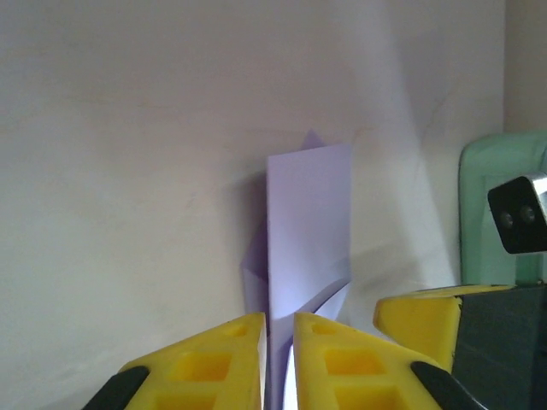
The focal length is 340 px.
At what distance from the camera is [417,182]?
0.325 m

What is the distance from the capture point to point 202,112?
0.162m

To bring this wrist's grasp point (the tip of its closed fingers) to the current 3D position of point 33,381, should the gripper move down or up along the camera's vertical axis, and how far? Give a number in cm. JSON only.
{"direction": "down", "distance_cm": 2.9}

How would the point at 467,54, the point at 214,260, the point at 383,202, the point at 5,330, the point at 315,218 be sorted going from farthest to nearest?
the point at 467,54 → the point at 383,202 → the point at 315,218 → the point at 214,260 → the point at 5,330

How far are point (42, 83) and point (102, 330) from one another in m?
0.097

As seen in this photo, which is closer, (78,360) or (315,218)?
(78,360)

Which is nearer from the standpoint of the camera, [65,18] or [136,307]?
[65,18]

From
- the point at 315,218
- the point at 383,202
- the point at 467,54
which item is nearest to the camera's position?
the point at 315,218

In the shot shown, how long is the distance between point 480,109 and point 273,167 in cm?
39.9

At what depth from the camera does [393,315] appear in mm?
163

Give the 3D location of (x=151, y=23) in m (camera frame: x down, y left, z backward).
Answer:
(-0.078, 0.053, -0.143)

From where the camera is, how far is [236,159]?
177 mm

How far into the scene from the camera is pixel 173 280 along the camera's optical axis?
0.511 ft

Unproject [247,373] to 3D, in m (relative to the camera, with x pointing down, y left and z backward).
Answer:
(0.031, 0.005, -0.061)

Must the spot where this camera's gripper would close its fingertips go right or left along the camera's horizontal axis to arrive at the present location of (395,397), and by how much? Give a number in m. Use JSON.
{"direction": "right", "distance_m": 0.019}

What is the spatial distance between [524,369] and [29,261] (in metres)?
0.197

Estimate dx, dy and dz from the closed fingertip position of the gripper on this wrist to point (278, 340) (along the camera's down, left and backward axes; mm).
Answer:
(45, -1, -103)

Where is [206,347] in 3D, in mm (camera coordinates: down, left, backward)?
(30, 14, -71)

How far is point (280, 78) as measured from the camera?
0.196m

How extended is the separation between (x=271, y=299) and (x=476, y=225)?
31.3 centimetres

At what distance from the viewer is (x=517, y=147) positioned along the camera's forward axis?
365 millimetres

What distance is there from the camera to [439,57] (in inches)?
13.76

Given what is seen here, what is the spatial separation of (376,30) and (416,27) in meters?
0.075

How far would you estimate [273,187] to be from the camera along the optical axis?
0.611 feet

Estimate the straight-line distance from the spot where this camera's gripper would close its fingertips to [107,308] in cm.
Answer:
8.2

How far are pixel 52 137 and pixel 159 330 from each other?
0.303ft

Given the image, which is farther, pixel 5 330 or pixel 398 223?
pixel 398 223
